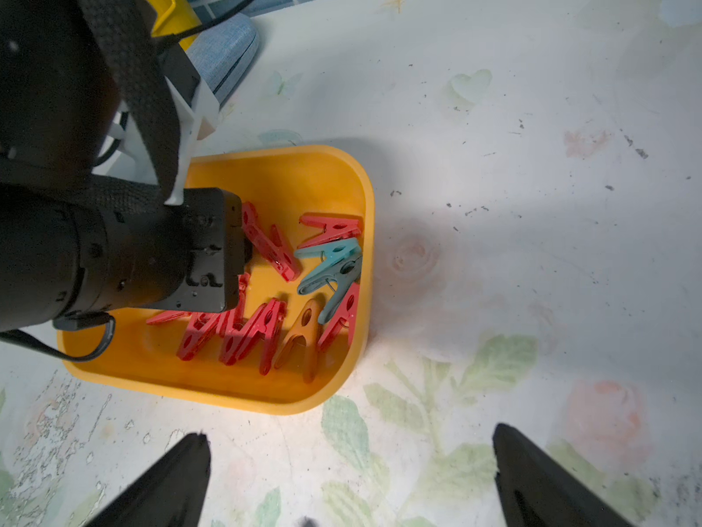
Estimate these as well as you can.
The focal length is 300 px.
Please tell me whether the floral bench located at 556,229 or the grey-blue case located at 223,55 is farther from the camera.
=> the grey-blue case
